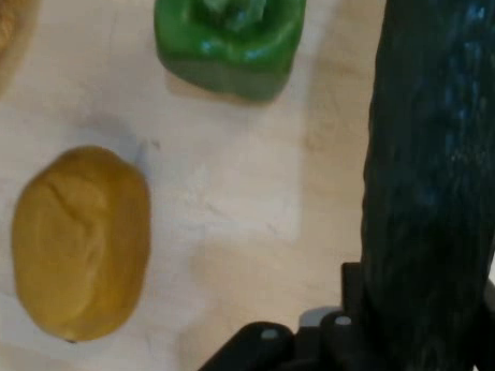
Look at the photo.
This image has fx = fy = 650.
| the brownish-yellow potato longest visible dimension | 4 inches |
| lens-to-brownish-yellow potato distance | 11 inches |
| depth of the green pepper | 11 inches |
